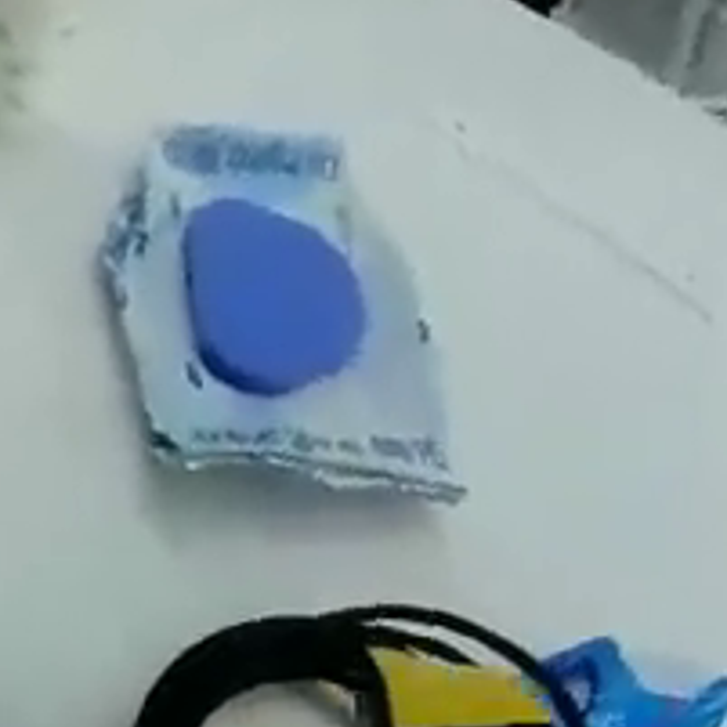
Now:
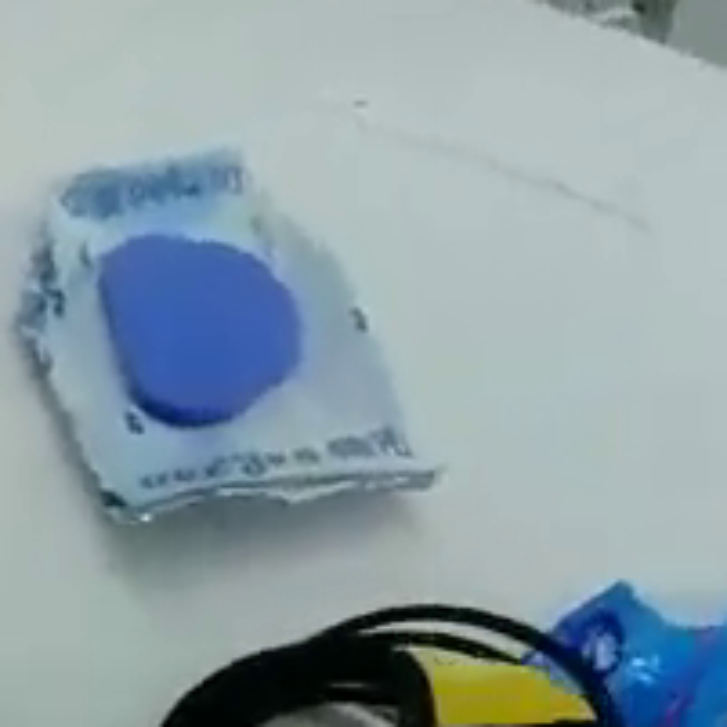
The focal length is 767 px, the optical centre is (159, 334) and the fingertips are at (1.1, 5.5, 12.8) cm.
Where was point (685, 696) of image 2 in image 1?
out of view
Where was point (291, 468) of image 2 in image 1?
[334, 454]
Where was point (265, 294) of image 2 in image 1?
[338, 283]
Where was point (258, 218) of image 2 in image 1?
[344, 210]
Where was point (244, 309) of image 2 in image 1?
[315, 292]
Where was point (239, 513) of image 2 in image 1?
[280, 484]
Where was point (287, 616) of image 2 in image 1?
[303, 590]
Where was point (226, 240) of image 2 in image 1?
[310, 222]
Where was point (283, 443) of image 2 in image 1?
[331, 429]
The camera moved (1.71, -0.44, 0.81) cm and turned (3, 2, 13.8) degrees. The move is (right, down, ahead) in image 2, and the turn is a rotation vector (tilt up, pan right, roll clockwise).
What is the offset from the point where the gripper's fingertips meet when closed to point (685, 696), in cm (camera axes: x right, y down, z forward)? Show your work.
Same point in image 1: out of view, so can't triangulate
Depth ≈ 14.9 cm
Right of the camera ≈ 13.8 cm
Down from the camera ≈ 9.5 cm
Offset = (right, down, depth) − fingertips = (13.8, 9.5, 14.9) − (1.1, 5.5, 12.8) = (12.7, 4.0, 2.1) cm
Is that point where the fingertips would close? no
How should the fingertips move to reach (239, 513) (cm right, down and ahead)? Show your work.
Same point in image 1: (280, 484)
Lens distortion: small
Without the rotation = (280, 484) rotated by (-3, -2, -13.8) degrees = (291, 494)
Parallax in x = 291 − 239 = 52 px
Pixels from centre = 291 − 159 = 132 px
Depth = (focal length × move right − pixels from centre × move ahead) ÷ parallax = (767 × 1.71 − 132 × 0.81) ÷ 52 = (1311.57 − 106.92) ÷ 52 = 1204.65 ÷ 52 = 23.2 cm
Right of the camera = (x − centre x) × depth ÷ focal length = (239 − 159) × 23.2 ÷ 767 = 2.4 cm
Down from the camera = (y − centre y) × depth ÷ focal length = (513 − 334) × 23.2 ÷ 767 = 5.4 cm
Offset = (right, down, depth) − fingertips = (2.4, 5.4, 23.2) − (1.1, 5.5, 12.8) = (1.3, -0.1, 10.4) cm
Is that point where the fingertips would close? no
